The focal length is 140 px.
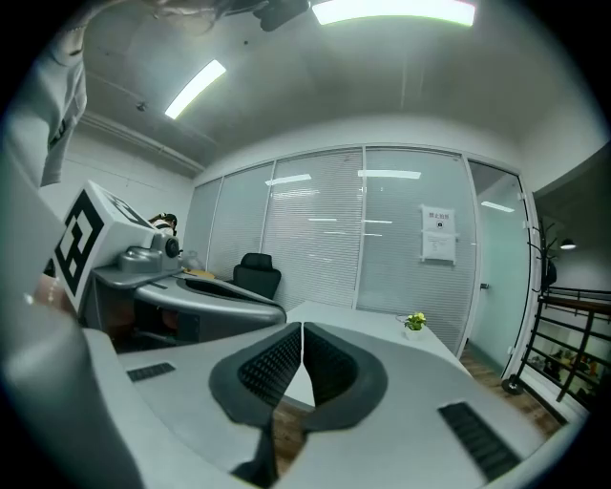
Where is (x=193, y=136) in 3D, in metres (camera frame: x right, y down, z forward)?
(-2.226, -2.211, 2.012)

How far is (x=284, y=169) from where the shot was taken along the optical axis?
158.8 centimetres

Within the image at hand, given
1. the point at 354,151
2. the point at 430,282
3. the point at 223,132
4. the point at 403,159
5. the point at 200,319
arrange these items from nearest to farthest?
1. the point at 200,319
2. the point at 430,282
3. the point at 403,159
4. the point at 354,151
5. the point at 223,132

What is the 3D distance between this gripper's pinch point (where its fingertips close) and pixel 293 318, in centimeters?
86.4

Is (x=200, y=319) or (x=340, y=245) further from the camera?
(x=340, y=245)

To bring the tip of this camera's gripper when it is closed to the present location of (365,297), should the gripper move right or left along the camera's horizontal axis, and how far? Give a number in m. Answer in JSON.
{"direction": "right", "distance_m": 0.524}

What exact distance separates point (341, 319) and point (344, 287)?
34.3 centimetres

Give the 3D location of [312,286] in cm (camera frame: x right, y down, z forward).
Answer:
(7.2, 36.8, 132.3)

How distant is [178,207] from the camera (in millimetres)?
2170

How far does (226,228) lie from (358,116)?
7.245ft

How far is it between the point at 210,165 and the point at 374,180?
2.854 m

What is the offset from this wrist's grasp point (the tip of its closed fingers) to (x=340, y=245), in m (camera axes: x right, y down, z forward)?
(0.324, -0.061, 1.165)

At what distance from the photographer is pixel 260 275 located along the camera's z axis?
4.457 feet

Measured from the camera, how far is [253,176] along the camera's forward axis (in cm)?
176.3

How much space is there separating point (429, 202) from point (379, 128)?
38.66 inches

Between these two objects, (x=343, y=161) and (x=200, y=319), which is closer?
(x=200, y=319)

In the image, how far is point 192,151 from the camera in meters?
2.521

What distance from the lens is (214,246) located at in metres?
1.885

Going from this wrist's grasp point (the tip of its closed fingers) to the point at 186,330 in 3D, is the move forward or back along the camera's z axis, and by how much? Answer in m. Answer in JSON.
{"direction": "back", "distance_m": 0.044}

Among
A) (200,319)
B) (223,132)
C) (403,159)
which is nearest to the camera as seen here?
(200,319)

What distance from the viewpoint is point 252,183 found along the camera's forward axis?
1747 mm

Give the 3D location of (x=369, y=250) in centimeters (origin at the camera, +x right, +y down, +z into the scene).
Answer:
(55.9, 3.3, 117.9)

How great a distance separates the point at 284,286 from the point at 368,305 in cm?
80.6

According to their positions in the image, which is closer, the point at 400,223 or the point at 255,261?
the point at 400,223

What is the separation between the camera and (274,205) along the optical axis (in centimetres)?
157.6

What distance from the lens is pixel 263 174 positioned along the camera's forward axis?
169.6cm

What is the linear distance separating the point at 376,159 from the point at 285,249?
1306mm
